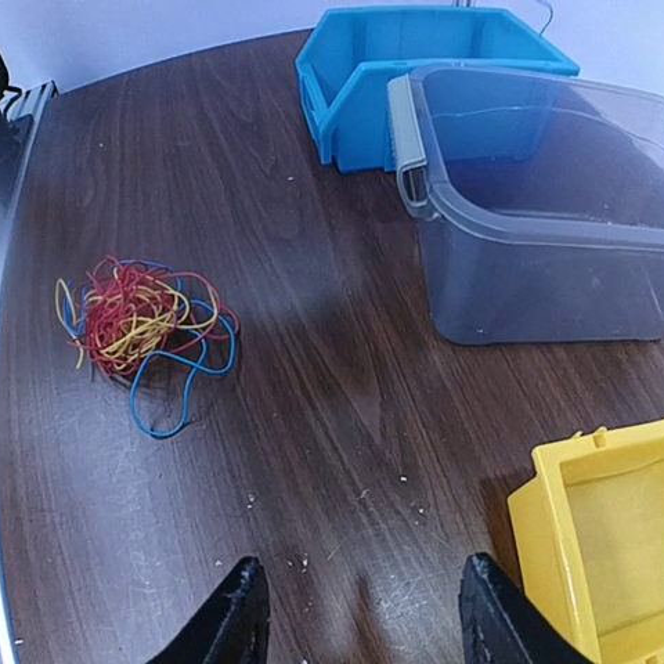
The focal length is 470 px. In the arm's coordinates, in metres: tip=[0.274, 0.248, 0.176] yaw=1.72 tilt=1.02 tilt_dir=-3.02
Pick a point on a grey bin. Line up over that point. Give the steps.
Grey bin: pixel (580, 208)
Going straight down, the gripper lands at: (354, 602)
Offset right in the picture ≈ 0.206 m
Offset up in the picture ≈ 0.299 m
Picture right, in the arm's axes = (cos(yaw), sin(yaw)) = (cos(1.72), sin(1.72)) = (-0.149, 0.989)
Picture up, in the arm's axes = (-sin(yaw), cos(yaw)) = (-0.989, -0.149)
Move = offset right × picture right + offset up × picture up = 0.206 × (-0.149, 0.989) + 0.299 × (-0.989, -0.149) = (-0.326, 0.159) m
Goal = tip + move = (0.274, 0.248) + (-0.326, 0.159) = (-0.052, 0.407) m
Distance to move = √((-0.326)² + 0.159²) = 0.363 m
Lined up before the move (within 0.02 m)? 0.363 ≥ 0.02, so no
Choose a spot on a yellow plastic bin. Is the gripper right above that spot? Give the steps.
Yellow plastic bin: pixel (645, 552)
Going straight down, the gripper lands at: (354, 602)
Offset right in the picture ≈ 0.183 m
Offset up in the picture ≈ 0.009 m
Picture right, in the arm's axes = (cos(yaw), sin(yaw)) = (cos(1.72), sin(1.72)) = (-0.149, 0.989)
Picture up, in the arm's axes = (-sin(yaw), cos(yaw)) = (-0.989, -0.149)
Move = offset right × picture right + offset up × picture up = 0.183 × (-0.149, 0.989) + 0.009 × (-0.989, -0.149) = (-0.036, 0.180) m
Goal = tip + move = (0.274, 0.248) + (-0.036, 0.180) = (0.238, 0.428) m
Distance to move = √((-0.036)² + 0.180²) = 0.184 m
Lined up (within 0.02 m)? 0.184 ≥ 0.02, so no
